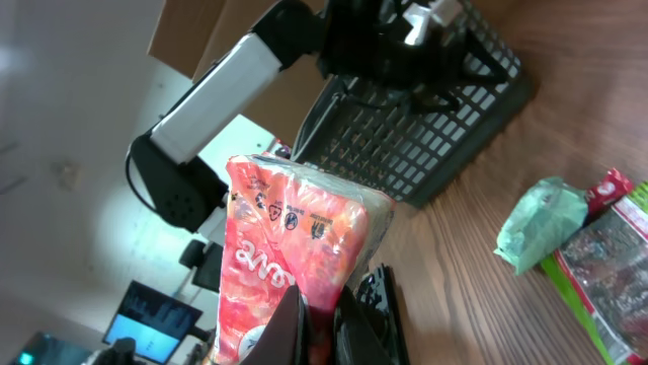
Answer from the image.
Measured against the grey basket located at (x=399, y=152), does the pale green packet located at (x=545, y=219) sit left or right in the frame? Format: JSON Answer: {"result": "right"}
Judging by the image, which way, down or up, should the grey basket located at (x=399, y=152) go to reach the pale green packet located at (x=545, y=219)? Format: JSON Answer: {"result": "down"}
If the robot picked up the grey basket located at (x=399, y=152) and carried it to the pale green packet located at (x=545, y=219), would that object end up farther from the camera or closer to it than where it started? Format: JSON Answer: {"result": "closer"}
